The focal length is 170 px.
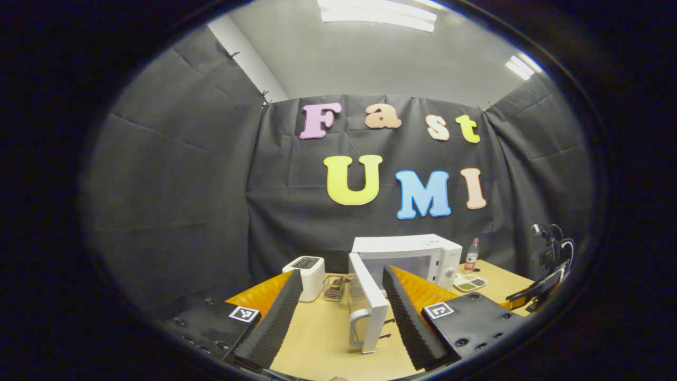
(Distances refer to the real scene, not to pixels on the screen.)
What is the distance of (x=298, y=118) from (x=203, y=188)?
2.858 ft

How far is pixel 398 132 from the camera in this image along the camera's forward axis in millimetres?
1038

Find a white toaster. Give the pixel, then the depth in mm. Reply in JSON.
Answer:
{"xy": [307, 275], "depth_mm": 570}

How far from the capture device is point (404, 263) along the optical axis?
2.078 ft

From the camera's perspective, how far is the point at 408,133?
1029mm

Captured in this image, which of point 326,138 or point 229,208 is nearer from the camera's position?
point 229,208

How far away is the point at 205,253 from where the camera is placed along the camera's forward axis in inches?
23.76

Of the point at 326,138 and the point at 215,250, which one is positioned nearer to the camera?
the point at 215,250

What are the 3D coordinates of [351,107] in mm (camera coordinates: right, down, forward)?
(87, -741, 1133)

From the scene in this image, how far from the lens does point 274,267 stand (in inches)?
37.55

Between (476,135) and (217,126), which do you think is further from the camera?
(476,135)

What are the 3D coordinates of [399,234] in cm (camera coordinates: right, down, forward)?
(34.9, 27.3, 92.2)

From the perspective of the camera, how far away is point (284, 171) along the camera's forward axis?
103.3 centimetres

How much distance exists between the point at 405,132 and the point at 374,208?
0.637 metres

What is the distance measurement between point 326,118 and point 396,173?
67.5cm

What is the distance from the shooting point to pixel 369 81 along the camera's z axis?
208.4 cm

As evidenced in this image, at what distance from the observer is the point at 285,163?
3.432ft

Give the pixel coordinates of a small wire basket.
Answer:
[335, 288]

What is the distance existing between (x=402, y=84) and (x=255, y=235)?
2.882 metres
